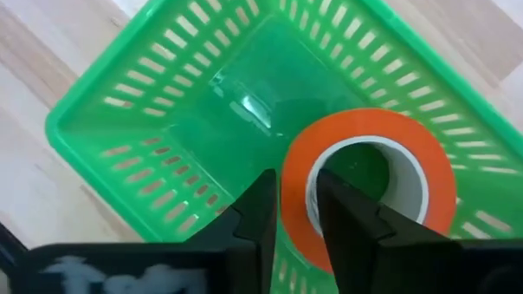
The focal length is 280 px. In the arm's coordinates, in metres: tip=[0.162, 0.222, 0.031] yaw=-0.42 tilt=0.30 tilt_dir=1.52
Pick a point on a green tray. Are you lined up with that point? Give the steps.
Green tray: pixel (156, 112)
Spot straight below the gripper: (303, 185)
Error right in the picture ≈ -0.078 m
Error up in the picture ≈ 0.028 m
Picture right, in the arm's axes = (cos(yaw), sin(yaw)) = (cos(-0.42), sin(-0.42)) = (0.913, -0.408)
Picture up, in the arm's axes = (-sin(yaw), cos(yaw)) = (0.408, 0.913)
Move = error right * picture right + error up * picture up = -0.078 * (0.913, -0.408) + 0.028 * (0.408, 0.913) = (-0.060, 0.057) m
Target = tip + move = (0.162, 0.222) + (-0.060, 0.057) = (0.102, 0.279) m
Length of the move = sqrt((-0.060)^2 + 0.057^2) = 0.083 m
Lined up (within 0.02 m)? 0.083 >= 0.02, so no
